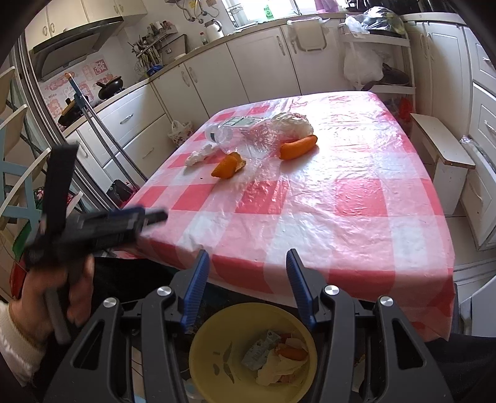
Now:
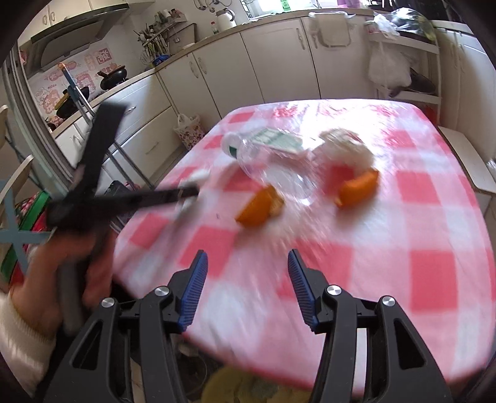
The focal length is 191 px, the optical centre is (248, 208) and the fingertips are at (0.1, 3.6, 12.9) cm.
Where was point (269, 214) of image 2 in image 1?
[235, 171]
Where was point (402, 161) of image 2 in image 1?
[343, 130]
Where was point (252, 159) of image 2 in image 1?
[223, 136]
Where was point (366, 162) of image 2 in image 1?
[306, 131]
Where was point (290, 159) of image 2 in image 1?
[247, 133]
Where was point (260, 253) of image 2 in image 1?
[227, 192]
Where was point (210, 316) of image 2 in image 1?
[190, 231]
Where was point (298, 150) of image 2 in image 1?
[250, 126]
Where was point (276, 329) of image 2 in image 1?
[233, 230]
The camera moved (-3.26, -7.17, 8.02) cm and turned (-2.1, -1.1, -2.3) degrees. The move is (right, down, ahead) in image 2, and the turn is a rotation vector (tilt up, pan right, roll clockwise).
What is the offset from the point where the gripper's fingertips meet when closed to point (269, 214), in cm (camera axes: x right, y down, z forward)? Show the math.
Match in image 1: (235, 171)
Lens distortion: small
Corrected for the turn = (235, 171) rotated by (2.1, 1.1, 2.3) degrees = (240, 163)
Disparity in y = 163 - 214 = -51 px
Pixels from centre = 163 - 208 = -45 px
Depth = (focal length · move down - pixels from centre · move ahead) / disparity = (191 · (-7.17) - (-45) · 8.02) / (-51) = (-1369.47 - (-360.9)) / (-51) = -1008.57 / (-51) = 19.8 cm
Right of the camera = (x - centre x) · depth / focal length = (269 - 248) · 19.8 / 191 = 2.2 cm
Down from the camera = (y - centre y) · depth / focal length = (214 - 208) · 19.8 / 191 = 0.6 cm
Offset = (right, down, depth) - fingertips = (2.2, 0.6, 19.8) - (0.1, 3.6, 12.9) = (2.1, -3.0, 6.9) cm
Is that point where the fingertips would close? no
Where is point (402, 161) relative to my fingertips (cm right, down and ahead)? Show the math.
Match in image 1: (343, 130)
Lens distortion: too large to triangulate
Depth ≈ 18.2 cm
Right of the camera ≈ 20.0 cm
Down from the camera ≈ -6.0 cm
Offset = (right, down, depth) - fingertips = (20.0, -6.0, 18.2) - (0.1, 3.6, 12.9) = (19.9, -9.6, 5.3) cm
Is that point where the fingertips would close? no
